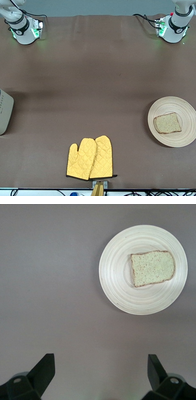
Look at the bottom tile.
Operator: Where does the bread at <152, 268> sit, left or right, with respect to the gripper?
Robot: right
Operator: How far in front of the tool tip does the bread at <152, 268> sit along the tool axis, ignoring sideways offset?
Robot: 39.3 cm
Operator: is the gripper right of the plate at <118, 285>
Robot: no
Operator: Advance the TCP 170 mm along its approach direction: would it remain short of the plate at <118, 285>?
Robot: yes
